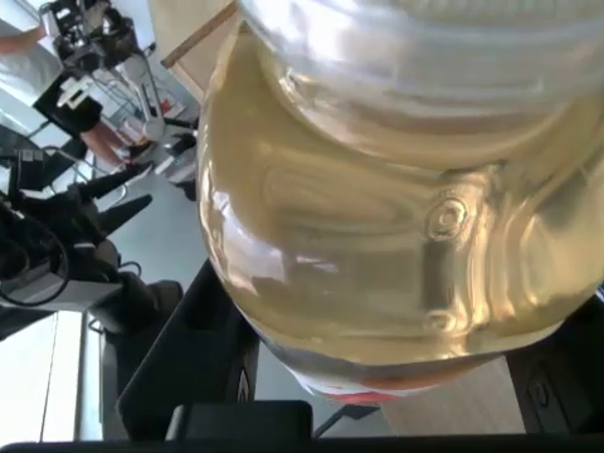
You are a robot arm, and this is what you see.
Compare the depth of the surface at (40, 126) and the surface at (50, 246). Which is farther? the surface at (40, 126)
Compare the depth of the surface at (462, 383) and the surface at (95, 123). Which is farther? the surface at (95, 123)
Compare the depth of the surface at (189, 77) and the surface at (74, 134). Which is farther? the surface at (74, 134)
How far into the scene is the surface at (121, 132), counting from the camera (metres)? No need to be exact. 2.9 meters
